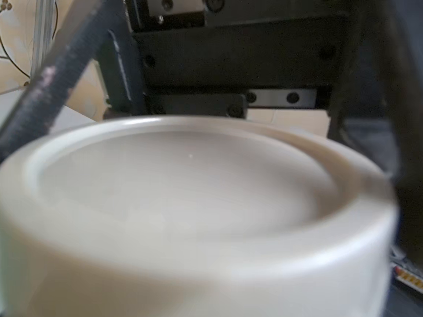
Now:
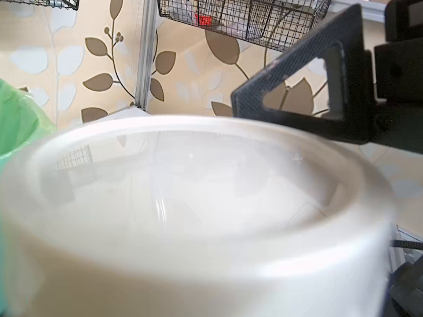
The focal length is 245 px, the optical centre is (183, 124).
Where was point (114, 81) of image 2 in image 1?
[0, 56]
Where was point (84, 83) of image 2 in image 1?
out of view
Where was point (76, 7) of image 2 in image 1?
out of view
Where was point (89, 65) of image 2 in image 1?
out of view
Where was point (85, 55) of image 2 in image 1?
out of view
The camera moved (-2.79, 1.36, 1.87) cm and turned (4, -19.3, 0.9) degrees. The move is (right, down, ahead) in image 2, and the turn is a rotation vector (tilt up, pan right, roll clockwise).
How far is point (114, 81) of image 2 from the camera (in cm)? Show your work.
Same point in image 1: (0, 56)
Lens distortion: small, but non-square pixels can throw off triangulation
Depth ~ 78.2 cm
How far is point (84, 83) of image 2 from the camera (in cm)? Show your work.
Same point in image 1: out of view, so can't triangulate
Depth ~ 69.2 cm
